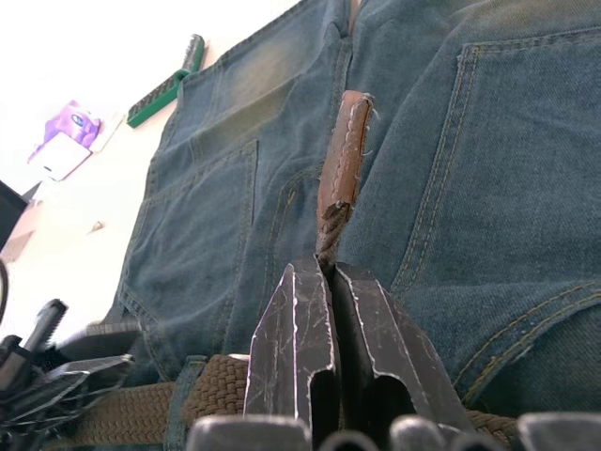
Q: Is the camera more than 100 millimetres away from the surface at [425, 354]? Answer in JSON.
A: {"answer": false}
Q: In this picture, how far from the camera is the surface at [288, 144] in millimeters? Answer in JSON.
A: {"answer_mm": 287}
Q: Can you tell how far the surface at [279, 48] is from the camera in millimeters? Answer in JSON.
A: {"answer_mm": 393}
Q: I'm trying to figure out if the surface at [435, 53] or the surface at [43, 398] is closer to the camera. Which? Answer in JSON.
A: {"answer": "surface at [43, 398]"}
Q: How far does the surface at [457, 91] lie from the point of view of this shot in millimeters? Answer in JSON.
A: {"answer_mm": 213}
Q: Find the depth of the surface at [36, 421]. I need it in millimeters. Answer in JSON.
A: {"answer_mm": 191}
